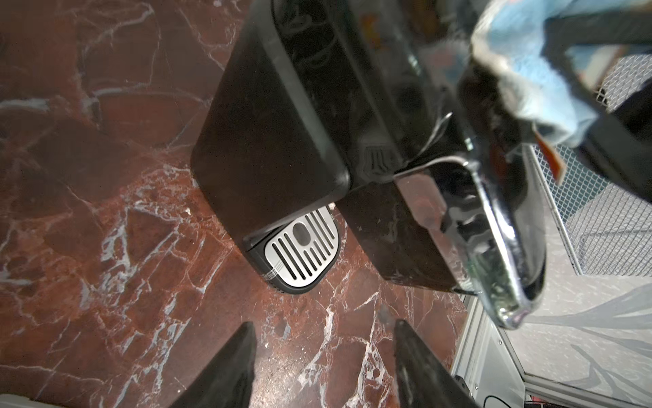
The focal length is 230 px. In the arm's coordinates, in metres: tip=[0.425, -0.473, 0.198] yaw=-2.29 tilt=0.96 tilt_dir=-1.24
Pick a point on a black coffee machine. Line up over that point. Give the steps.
Black coffee machine: pixel (358, 115)
Spot straight below the gripper: (223, 303)
Offset right in the image ≈ -0.006 m (as if seen from straight overhead; perspective puts the point's pixel right of the landing spot)
Offset up in the image ≈ 0.077 m
Image right, in the arm's axes = (cos(yaw), sin(yaw)) = (cos(-2.29), sin(-2.29)) = (-0.659, -0.752)
Image up, in the arm's axes = (-sin(yaw), cos(yaw)) = (0.752, -0.659)
Move = offset right · image right + offset up · image up = -0.006 · (-0.659, -0.752) + 0.077 · (0.752, -0.659) = (0.062, -0.046) m
New position = tip + move = (0.425, -0.473) + (0.062, -0.046) = (0.487, -0.519) m
Length of the move = √(0.062² + (-0.046)²) = 0.077 m
Lined up already (within 0.02 m)? 0.077 ≥ 0.02, so no
